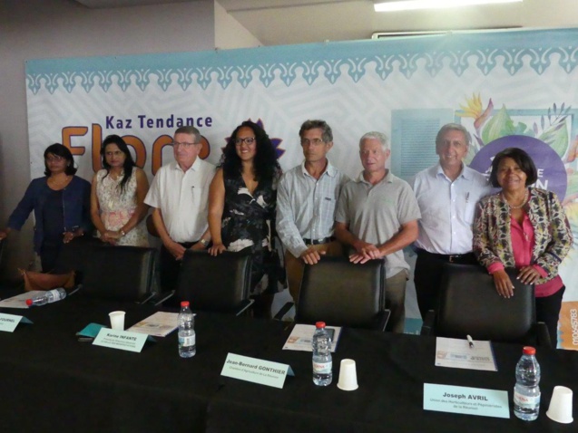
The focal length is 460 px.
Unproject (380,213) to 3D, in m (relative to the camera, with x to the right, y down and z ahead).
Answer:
(0.50, -0.02, 2.52)

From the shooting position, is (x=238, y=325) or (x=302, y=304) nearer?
(x=238, y=325)

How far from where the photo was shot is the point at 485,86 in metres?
2.83

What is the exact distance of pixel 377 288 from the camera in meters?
2.28

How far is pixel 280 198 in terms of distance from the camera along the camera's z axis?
107 inches

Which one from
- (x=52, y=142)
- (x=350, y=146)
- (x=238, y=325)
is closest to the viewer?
(x=238, y=325)

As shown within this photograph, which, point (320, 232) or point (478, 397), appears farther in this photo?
point (320, 232)

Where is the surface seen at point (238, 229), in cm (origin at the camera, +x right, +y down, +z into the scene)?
(-31, 8, 284)

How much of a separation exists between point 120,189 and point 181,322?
1.83 m

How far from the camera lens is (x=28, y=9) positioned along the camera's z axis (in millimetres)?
3996

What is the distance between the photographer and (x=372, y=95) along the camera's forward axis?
3012 millimetres

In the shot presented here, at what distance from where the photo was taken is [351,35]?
5.37 m

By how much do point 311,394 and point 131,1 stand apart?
339cm

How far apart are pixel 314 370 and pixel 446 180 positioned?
1.59 m

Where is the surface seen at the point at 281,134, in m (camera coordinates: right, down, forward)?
(-0.05, -0.57, 3.22)

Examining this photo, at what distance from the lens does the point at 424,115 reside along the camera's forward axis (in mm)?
2939

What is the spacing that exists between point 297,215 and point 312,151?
388mm

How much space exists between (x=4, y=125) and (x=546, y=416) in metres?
4.52

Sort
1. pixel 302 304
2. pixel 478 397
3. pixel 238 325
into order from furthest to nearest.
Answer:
pixel 302 304 → pixel 238 325 → pixel 478 397

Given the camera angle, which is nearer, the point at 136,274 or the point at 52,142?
the point at 136,274

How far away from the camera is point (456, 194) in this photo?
102 inches

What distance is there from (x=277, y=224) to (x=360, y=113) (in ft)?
3.18

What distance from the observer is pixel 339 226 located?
2.69 metres
